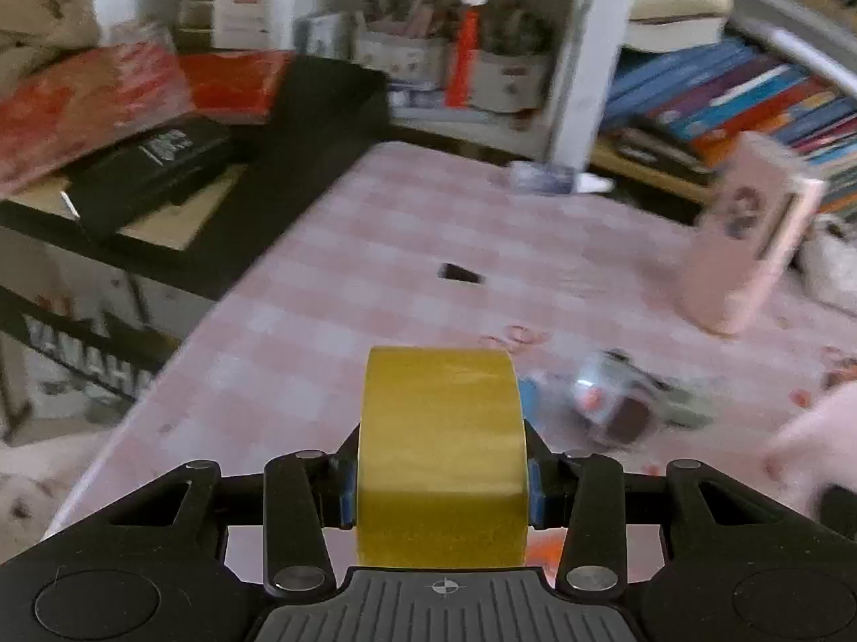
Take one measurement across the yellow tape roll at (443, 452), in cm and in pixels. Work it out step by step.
True size ≈ 3.7 cm
Edge pixels: (357, 456), (526, 461)
Size in the image = sqrt((526 - 357)^2 + (461 - 456)^2) = 169 px
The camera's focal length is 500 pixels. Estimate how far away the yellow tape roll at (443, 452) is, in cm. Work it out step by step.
Distance = focal length * true size / size in the image = 500 * 3.7 / 169 = 10.9 cm
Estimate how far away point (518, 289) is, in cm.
39.4
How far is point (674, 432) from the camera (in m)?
0.308
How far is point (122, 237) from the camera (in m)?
0.357
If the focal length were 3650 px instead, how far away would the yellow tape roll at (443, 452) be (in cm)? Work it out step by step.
Distance = focal length * true size / size in the image = 3650 * 3.7 / 169 = 79.9 cm
